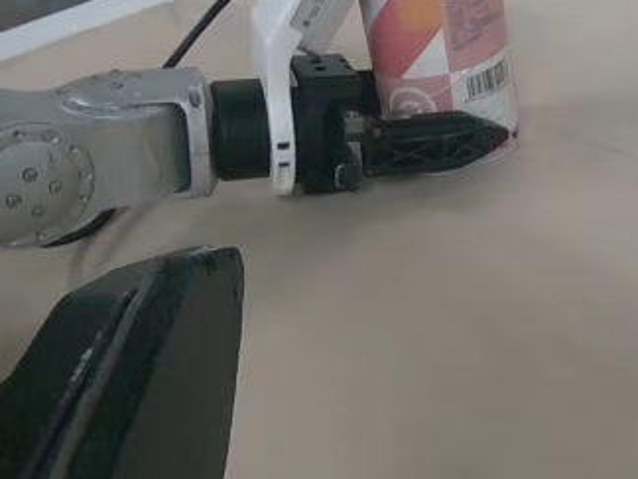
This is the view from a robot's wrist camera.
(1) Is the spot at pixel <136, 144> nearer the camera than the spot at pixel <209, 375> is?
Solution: no
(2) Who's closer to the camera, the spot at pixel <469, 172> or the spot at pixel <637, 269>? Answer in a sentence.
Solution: The spot at pixel <469, 172> and the spot at pixel <637, 269> differ in depth, and the closer of them is the spot at pixel <637, 269>.
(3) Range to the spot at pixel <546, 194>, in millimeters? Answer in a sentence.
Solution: Looking through the camera, the spot at pixel <546, 194> is about 323 mm away.
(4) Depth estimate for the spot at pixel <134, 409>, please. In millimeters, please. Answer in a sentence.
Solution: In this image, the depth of the spot at pixel <134, 409> is roughly 66 mm.
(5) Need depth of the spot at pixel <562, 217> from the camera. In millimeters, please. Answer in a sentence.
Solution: The camera is separated from the spot at pixel <562, 217> by 306 mm.
